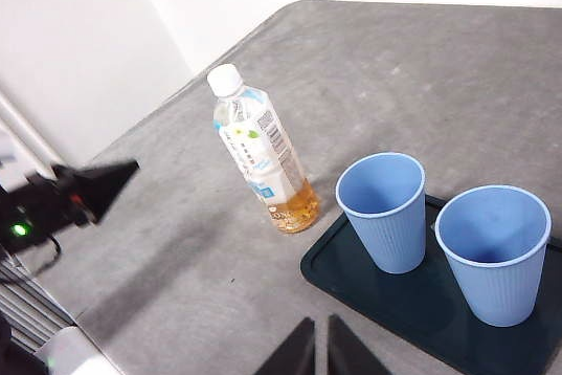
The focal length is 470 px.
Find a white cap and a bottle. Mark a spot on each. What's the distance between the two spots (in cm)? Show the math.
White cap: at (225, 81), depth ≈ 45.6 cm
Bottle: at (246, 123), depth ≈ 47.2 cm
Offset in the image plane ≈ 4.1 cm
Depth offset = 47.2 - 45.6 = 1.6 cm
Distance = √(offset in the image plane² + depth offset²) = √(4.1² + 1.6²) = 4.4 cm
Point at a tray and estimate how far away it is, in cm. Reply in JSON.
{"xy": [419, 304], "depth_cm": 45.8}
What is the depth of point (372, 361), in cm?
9.6
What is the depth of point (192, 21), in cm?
133.6
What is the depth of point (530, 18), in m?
0.719
